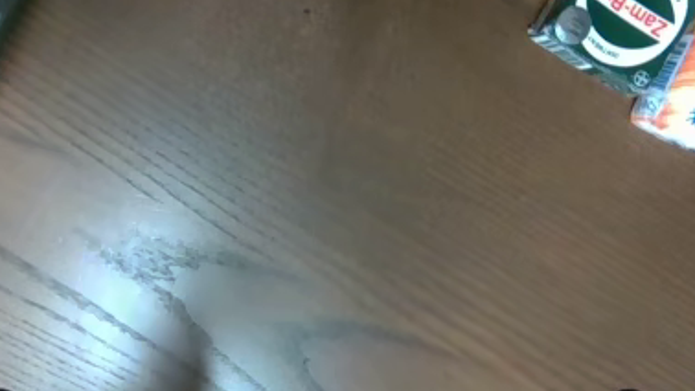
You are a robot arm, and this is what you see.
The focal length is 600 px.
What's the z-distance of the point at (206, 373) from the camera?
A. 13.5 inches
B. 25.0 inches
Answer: A.
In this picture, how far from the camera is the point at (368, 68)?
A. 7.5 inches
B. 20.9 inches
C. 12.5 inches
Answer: C.
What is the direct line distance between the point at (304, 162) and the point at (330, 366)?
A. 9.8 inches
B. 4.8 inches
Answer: B.
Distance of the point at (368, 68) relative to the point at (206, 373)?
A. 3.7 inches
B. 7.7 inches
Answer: B.
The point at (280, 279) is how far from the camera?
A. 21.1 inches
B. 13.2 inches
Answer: B.
